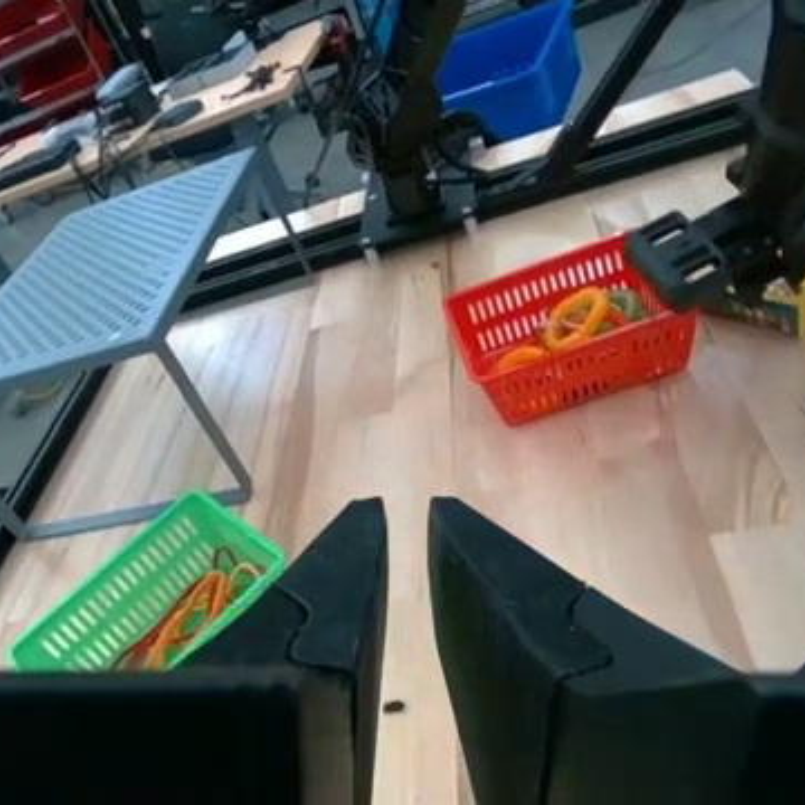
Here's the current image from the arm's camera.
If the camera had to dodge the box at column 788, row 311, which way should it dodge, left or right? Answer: left
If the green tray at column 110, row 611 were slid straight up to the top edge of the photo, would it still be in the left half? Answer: yes
